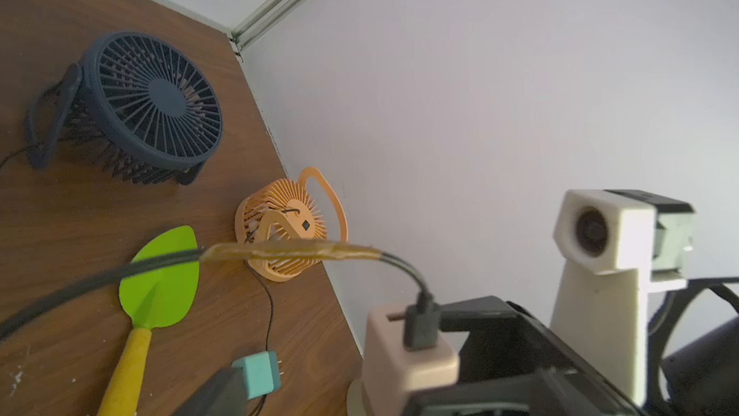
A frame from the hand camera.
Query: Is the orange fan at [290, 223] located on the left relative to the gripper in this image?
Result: Yes
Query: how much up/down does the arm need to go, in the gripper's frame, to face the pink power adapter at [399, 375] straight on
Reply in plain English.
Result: Moving 3.8 centimeters down aligns it.
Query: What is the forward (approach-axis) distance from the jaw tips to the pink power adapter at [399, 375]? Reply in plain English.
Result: 2.6 centimeters from the fingertips.
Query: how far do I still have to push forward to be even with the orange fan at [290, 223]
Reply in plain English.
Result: Estimated 30.4 centimeters.
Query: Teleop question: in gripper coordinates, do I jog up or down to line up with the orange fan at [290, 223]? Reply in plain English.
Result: Move down.
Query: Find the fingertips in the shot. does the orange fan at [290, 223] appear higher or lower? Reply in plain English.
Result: In the shot, the orange fan at [290, 223] appears higher than the fingertips.
